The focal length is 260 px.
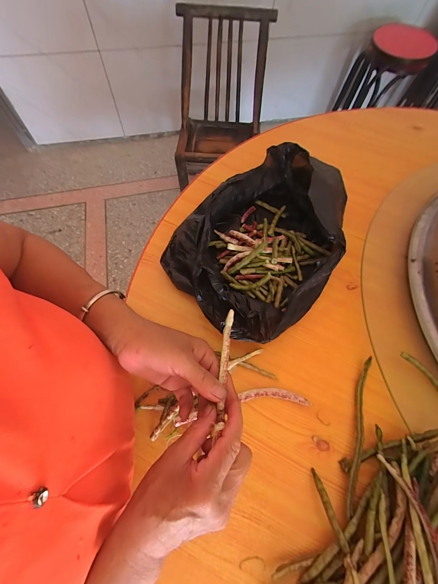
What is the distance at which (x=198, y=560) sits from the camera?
0.940 feet

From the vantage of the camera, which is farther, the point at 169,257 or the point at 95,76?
the point at 95,76

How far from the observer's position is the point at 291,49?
3.837ft

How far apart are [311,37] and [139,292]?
1402mm

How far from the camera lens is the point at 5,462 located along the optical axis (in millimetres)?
155

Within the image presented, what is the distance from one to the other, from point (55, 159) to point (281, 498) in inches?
73.86

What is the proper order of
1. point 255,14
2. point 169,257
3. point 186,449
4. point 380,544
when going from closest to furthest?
point 186,449 < point 380,544 < point 169,257 < point 255,14

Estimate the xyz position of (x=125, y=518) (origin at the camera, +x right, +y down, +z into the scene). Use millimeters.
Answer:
(-74, 181, 208)

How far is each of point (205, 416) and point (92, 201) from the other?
1465 mm

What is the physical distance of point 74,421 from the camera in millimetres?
200

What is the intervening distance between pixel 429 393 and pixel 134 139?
5.607ft

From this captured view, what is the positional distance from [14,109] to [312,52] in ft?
4.750

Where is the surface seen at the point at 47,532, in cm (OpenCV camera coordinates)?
(-11.0, 15.4, 16.6)

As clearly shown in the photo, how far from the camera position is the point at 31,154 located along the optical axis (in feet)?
4.934

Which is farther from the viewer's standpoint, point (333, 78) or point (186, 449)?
point (333, 78)

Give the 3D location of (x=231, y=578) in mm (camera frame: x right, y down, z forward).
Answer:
(13, 309, 281)

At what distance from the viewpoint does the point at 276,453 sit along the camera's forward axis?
0.328 m

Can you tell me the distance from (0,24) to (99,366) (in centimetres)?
156.0

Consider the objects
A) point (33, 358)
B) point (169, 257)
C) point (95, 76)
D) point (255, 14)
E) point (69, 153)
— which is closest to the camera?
point (33, 358)

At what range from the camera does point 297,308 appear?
0.375 metres

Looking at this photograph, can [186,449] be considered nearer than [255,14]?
Yes

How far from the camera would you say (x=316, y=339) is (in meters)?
0.391

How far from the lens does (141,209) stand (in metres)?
1.337
